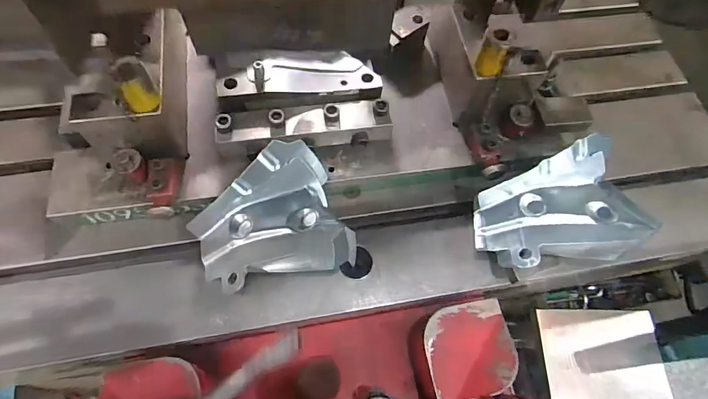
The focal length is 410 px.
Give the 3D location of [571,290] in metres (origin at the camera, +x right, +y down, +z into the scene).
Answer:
(0.470, 0.197, 0.895)

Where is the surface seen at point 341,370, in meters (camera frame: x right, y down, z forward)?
(-0.018, 0.242, 0.588)

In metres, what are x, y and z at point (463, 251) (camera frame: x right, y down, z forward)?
(0.167, 0.079, 0.629)

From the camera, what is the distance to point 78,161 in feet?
1.953

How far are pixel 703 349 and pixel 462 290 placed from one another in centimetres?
50.8

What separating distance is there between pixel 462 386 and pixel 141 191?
515 mm

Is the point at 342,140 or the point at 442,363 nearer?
the point at 442,363

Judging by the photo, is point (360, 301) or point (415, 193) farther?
point (415, 193)

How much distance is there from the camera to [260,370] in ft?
1.459

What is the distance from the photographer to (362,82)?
2.104ft

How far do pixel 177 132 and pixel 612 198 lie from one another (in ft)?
2.093

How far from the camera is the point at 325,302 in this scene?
58.3cm

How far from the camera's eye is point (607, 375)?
0.762 metres

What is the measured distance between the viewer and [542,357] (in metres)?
0.784

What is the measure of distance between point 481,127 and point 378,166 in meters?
0.167

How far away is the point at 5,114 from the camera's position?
624 millimetres

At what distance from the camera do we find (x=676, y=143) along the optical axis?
808 millimetres

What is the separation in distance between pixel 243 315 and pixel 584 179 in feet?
1.736

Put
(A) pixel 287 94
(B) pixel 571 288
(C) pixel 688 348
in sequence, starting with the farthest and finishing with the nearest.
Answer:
(B) pixel 571 288 > (C) pixel 688 348 > (A) pixel 287 94

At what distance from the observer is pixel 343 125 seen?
621 millimetres

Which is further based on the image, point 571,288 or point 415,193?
point 571,288

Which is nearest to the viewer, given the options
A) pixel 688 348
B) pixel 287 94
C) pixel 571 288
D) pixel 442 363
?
pixel 442 363

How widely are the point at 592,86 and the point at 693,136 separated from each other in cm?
22.1
